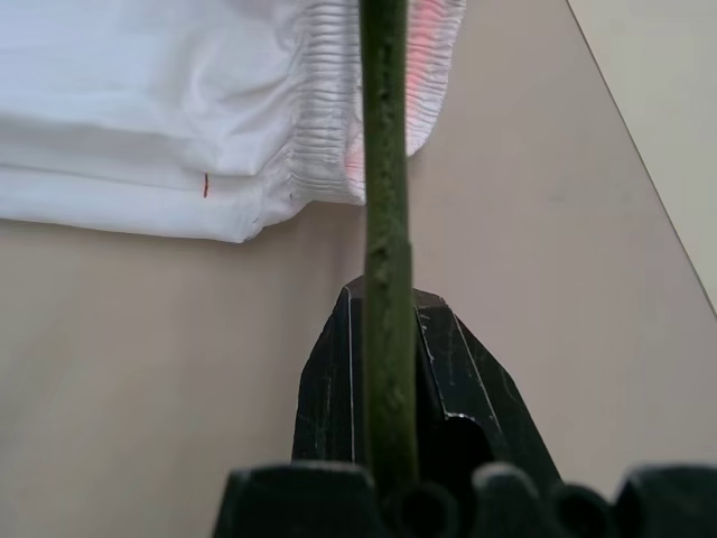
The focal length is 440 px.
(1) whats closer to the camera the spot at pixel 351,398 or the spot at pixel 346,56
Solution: the spot at pixel 351,398
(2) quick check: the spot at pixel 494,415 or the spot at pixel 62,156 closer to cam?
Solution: the spot at pixel 494,415
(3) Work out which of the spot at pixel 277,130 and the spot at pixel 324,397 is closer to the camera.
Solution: the spot at pixel 324,397
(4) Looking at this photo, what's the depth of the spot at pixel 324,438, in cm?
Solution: ~6.0 cm
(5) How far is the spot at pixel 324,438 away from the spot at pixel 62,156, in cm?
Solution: ~12.9 cm
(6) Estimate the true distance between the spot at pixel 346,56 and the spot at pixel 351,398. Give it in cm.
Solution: ~8.6 cm
